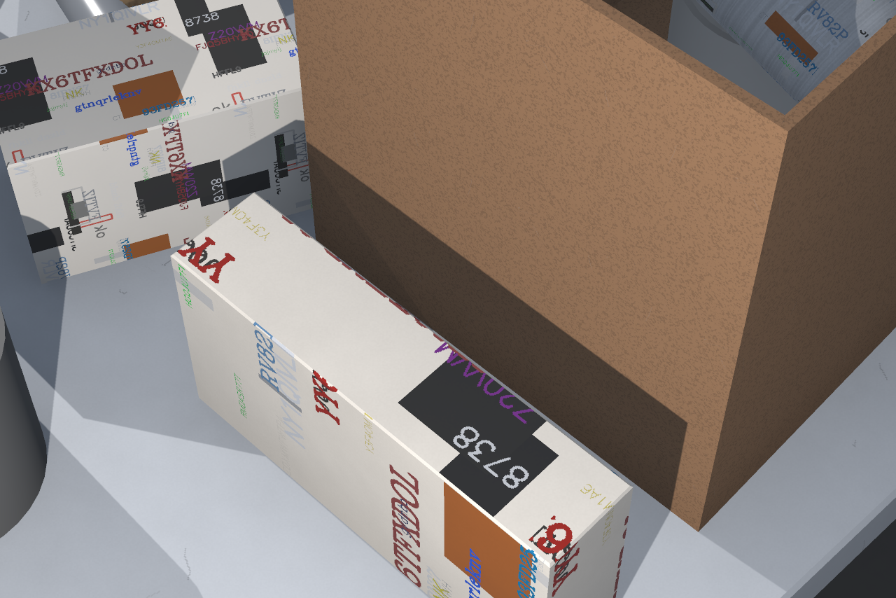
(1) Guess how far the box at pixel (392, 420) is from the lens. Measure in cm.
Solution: 58.9
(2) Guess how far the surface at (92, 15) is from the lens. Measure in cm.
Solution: 79.1
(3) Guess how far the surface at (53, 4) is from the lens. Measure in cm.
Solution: 83.0
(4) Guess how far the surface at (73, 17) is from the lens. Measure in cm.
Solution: 80.0
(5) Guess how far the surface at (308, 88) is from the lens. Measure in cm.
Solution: 67.1
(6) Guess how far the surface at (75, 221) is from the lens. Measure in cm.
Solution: 71.2
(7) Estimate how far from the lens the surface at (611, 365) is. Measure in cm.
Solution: 63.7
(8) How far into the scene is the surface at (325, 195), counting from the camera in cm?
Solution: 71.6
